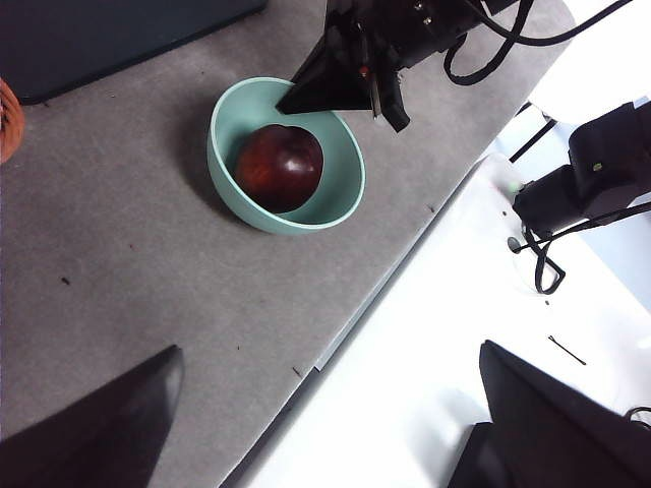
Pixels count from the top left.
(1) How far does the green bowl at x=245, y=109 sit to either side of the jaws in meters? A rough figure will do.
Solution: left: 0.07
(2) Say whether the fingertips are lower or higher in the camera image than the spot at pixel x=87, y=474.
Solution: higher
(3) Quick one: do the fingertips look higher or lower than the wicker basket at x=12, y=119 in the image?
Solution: lower
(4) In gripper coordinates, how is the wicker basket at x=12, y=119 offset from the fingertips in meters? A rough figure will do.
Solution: left: 0.16, up: 0.05, forward: 0.14
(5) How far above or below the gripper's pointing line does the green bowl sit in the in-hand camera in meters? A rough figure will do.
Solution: up: 0.04
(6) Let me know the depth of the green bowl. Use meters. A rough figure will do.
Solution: 0.35
